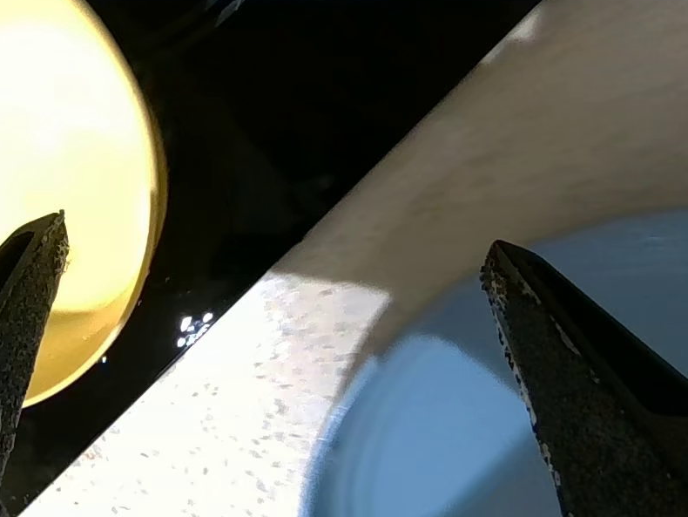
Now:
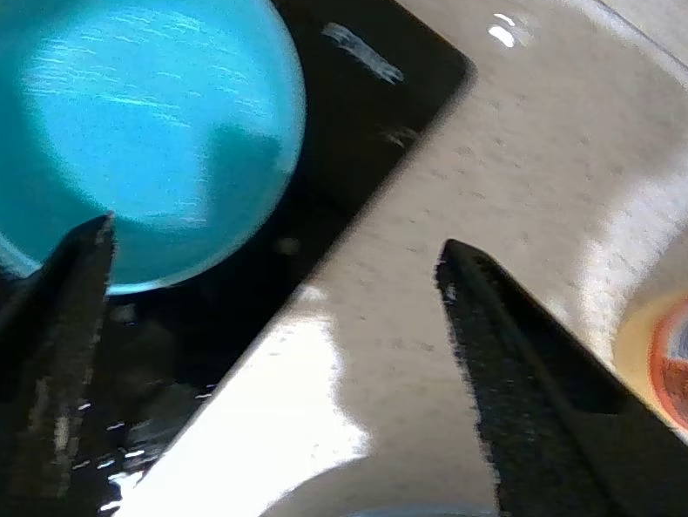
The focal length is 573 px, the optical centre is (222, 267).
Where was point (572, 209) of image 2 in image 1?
out of view
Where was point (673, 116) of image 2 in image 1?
out of view
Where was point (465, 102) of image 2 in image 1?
out of view
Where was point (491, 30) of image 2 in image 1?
out of view
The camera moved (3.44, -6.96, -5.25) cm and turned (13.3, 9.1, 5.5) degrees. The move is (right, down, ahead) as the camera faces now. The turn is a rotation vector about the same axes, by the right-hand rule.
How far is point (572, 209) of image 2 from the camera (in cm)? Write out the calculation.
Same point in image 1: out of view, so can't triangulate
Depth ≈ 22.8 cm
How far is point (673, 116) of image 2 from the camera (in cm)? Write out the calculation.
Same point in image 1: out of view, so can't triangulate
Depth ≈ 22.8 cm
